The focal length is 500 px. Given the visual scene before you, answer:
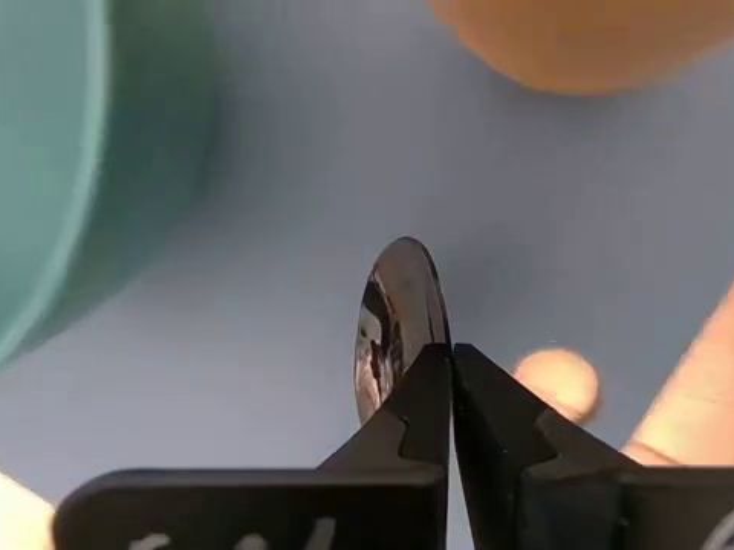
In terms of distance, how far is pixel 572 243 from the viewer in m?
0.134

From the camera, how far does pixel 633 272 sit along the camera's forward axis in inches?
5.12

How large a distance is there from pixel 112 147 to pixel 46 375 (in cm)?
15.1

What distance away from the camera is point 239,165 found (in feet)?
0.530

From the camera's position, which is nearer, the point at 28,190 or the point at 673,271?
the point at 673,271

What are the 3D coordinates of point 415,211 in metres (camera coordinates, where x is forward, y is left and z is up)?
(0.146, -0.014, 0.019)

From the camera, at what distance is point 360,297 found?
156 mm

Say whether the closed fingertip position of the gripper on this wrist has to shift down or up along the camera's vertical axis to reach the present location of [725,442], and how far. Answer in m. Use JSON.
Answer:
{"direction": "down", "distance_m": 0.028}

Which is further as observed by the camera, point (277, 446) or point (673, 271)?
point (277, 446)

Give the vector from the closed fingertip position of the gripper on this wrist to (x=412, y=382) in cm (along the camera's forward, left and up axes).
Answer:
(-2.4, 1.2, 0.1)

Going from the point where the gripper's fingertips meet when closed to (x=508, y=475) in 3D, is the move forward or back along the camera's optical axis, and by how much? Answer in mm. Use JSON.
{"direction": "back", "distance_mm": 44}

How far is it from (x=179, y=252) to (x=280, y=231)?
0.039 metres

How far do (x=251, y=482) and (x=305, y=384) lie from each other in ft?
0.440

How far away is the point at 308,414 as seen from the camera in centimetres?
16.8

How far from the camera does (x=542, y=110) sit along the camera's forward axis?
13.1cm

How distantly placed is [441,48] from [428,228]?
0.050 metres

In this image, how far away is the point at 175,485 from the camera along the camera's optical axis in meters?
0.036

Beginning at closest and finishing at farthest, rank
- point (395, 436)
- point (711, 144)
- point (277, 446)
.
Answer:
point (395, 436) → point (711, 144) → point (277, 446)

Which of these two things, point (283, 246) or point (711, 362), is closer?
point (711, 362)

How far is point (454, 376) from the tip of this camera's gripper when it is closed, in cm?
2.1

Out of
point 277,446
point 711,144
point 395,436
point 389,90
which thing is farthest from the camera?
point 277,446

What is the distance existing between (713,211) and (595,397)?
0.060m

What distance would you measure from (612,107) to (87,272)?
0.425ft

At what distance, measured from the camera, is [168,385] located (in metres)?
0.185

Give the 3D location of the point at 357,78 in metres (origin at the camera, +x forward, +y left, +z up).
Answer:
(0.145, 0.003, 0.057)

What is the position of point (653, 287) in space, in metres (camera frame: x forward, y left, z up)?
(0.129, -0.078, -0.004)

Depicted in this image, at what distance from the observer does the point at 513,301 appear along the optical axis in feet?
0.464
